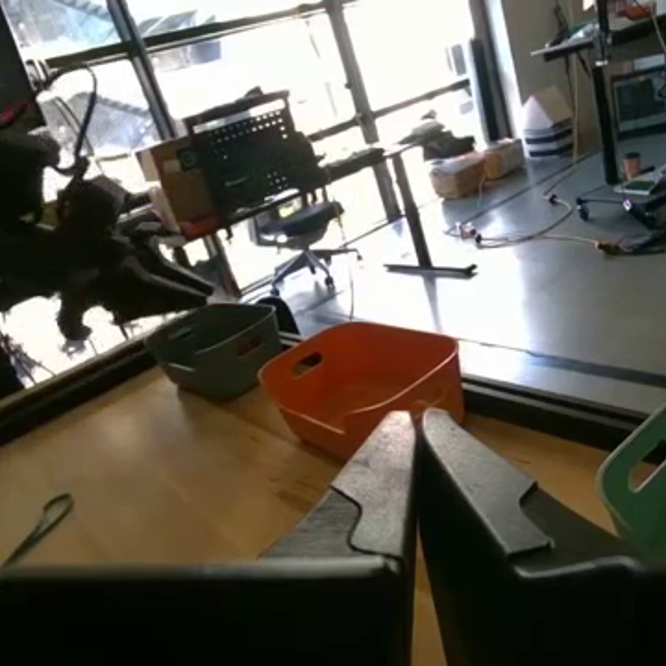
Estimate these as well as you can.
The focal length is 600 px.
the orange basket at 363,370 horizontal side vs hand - left
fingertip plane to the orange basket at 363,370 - 14.9in
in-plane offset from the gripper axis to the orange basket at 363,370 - left by 0.5in; down by 6.1in
